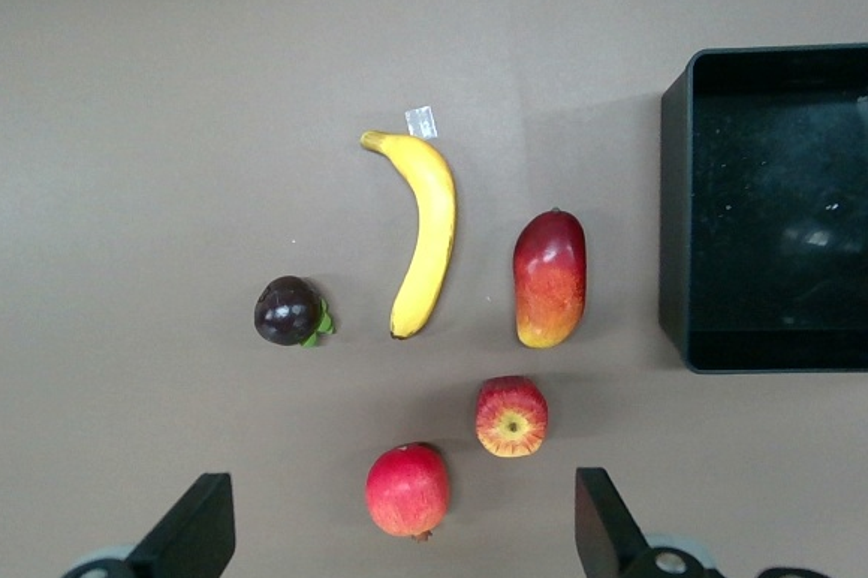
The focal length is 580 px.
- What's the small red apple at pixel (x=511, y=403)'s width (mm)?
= 60
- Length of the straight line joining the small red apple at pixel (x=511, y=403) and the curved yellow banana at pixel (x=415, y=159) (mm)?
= 225
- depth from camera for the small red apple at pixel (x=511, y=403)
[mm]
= 494
